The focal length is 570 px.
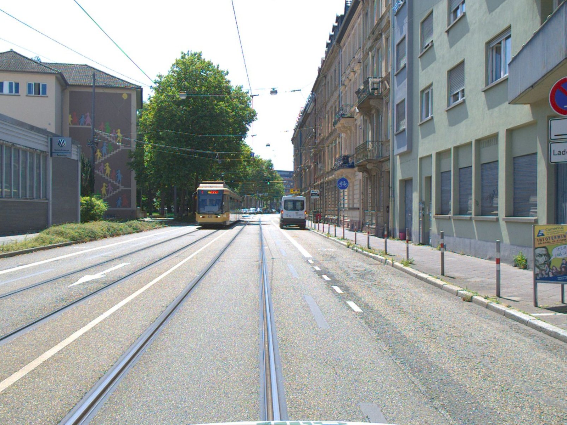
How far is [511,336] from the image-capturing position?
24.3 feet

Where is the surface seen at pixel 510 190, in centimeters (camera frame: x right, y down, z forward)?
(627, -59, 1595)

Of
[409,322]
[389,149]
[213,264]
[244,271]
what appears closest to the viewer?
[409,322]

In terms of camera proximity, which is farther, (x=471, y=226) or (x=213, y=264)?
(x=471, y=226)

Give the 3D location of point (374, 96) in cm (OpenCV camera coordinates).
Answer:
(500, -611, 3160)

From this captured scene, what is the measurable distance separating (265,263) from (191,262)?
6.93 feet

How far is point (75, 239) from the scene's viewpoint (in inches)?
976

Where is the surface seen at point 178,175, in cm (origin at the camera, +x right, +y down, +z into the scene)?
(-1040, -351, 5616)

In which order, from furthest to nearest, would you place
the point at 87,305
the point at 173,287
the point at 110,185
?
the point at 110,185
the point at 173,287
the point at 87,305

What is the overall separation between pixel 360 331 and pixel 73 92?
60263 mm

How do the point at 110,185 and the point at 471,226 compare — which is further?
the point at 110,185

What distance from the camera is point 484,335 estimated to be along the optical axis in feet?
24.5

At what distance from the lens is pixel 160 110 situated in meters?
56.6

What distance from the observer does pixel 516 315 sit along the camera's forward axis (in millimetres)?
8840

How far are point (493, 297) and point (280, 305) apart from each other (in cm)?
386

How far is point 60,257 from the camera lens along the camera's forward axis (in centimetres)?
1791

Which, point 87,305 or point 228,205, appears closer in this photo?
point 87,305

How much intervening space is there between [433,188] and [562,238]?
9.19 m

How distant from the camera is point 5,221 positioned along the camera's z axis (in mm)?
29475

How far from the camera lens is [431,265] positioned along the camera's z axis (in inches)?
608

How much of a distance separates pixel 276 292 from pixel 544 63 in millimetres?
6807

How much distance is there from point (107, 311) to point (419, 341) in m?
4.53

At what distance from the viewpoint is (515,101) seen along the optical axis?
14176 mm
